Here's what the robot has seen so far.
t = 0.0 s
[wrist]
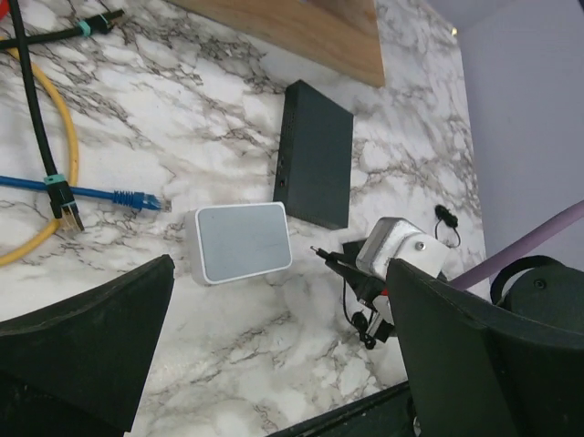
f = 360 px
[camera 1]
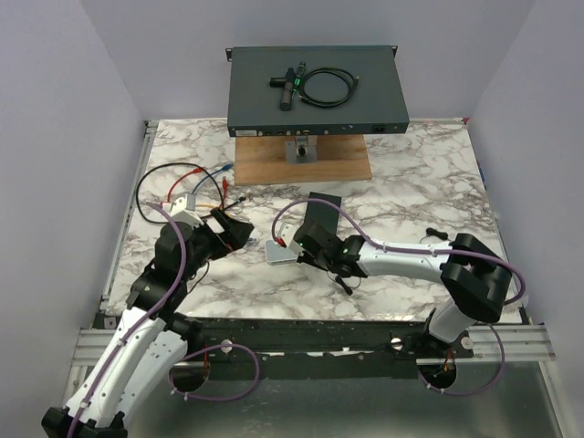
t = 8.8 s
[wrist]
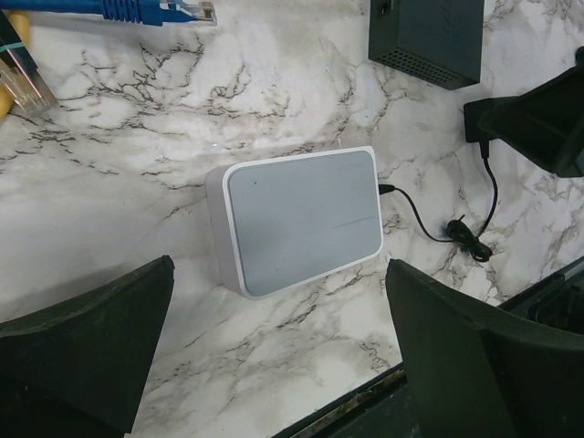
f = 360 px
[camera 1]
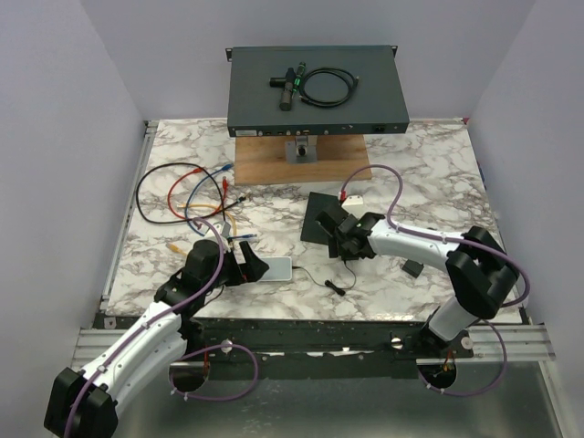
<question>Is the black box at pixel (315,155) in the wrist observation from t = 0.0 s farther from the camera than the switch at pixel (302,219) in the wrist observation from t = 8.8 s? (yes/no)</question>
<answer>yes</answer>
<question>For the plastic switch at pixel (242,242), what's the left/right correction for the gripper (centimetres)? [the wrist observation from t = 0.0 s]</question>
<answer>4.3 cm left</answer>
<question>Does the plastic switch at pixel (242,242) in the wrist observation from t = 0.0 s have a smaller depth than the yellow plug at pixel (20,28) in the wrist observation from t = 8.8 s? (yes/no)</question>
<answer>no</answer>
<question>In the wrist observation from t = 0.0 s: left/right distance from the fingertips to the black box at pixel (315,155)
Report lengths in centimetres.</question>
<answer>3.1 cm right</answer>
